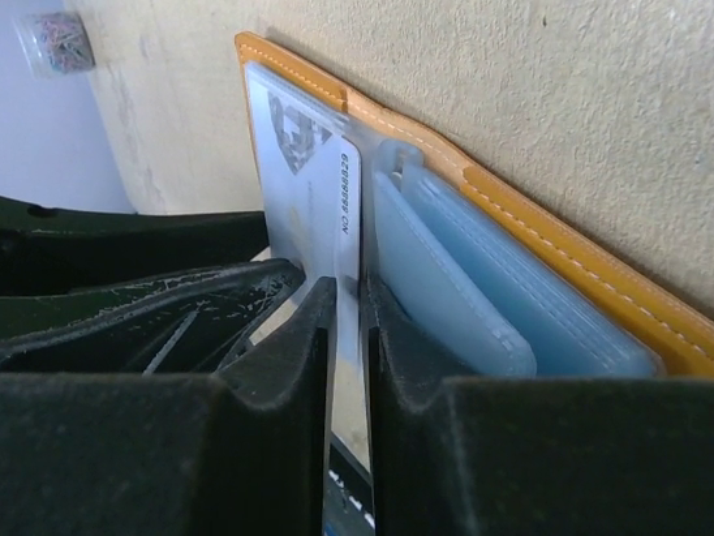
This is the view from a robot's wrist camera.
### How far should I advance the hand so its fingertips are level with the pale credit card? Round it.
0.02 m

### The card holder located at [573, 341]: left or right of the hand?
right

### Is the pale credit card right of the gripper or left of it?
left

